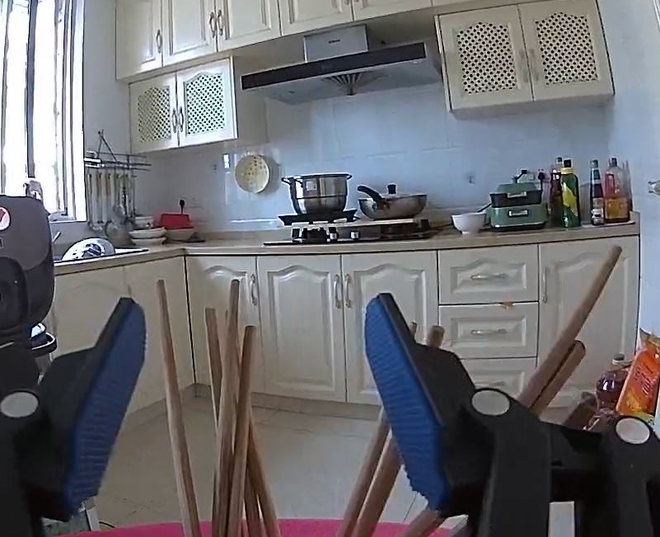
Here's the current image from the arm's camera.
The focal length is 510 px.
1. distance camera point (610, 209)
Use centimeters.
Around 176.6cm.
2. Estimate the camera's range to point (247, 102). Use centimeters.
Depth: 256.6cm.
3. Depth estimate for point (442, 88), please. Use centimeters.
I'd estimate 228.6cm.
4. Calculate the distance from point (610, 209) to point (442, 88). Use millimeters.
Roughly 998mm in a straight line.
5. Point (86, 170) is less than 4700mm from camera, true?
Yes.
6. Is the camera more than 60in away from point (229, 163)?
Yes.
